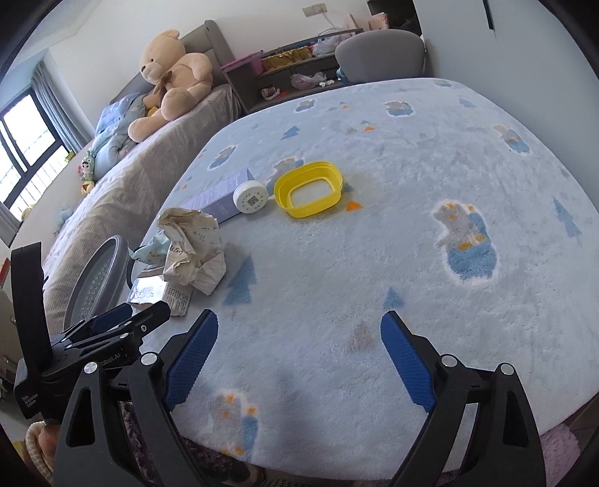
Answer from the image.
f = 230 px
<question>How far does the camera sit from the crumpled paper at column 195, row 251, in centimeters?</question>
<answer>Along the camera's viewing axis, the crumpled paper at column 195, row 251 is 18.8 cm out.</answer>
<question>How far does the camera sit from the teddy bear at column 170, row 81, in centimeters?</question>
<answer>Along the camera's viewing axis, the teddy bear at column 170, row 81 is 110.6 cm out.</answer>
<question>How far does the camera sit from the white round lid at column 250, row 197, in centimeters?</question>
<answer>Along the camera's viewing axis, the white round lid at column 250, row 197 is 24.3 cm out.</answer>
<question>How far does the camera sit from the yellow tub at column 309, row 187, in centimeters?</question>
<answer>Along the camera's viewing axis, the yellow tub at column 309, row 187 is 25.5 cm out.</answer>
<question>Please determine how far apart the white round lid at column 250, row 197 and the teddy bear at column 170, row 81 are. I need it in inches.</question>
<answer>A string stretched from the white round lid at column 250, row 197 to the teddy bear at column 170, row 81 would measure 66.3 in.</answer>
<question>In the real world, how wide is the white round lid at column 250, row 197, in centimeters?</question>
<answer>Measured across, the white round lid at column 250, row 197 comes to 3.8 cm.</answer>
